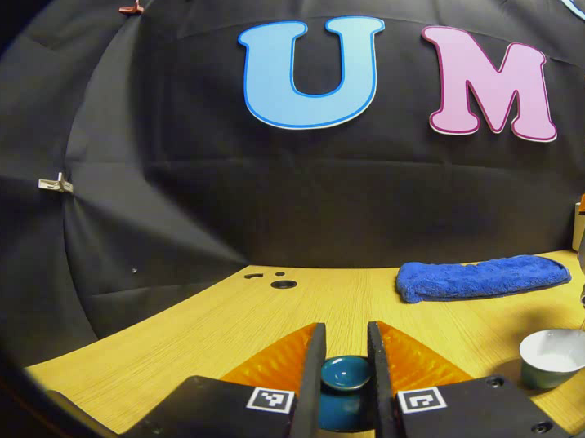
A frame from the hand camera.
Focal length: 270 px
Relative to the camera, pixel x=505, y=285 sits at a depth of 326 mm.
The desk @ x=216, y=338 lies at roughly 285 mm from the camera.
The photo places pixel x=207, y=81 at a depth of 514 mm.
The estimated depth of the teacup lid @ x=345, y=373 from the camera is 96 mm.
From the look of it, pixel x=332, y=104 is 485 mm from the camera.
The range from the camera to pixel x=511, y=277 is 336 mm.
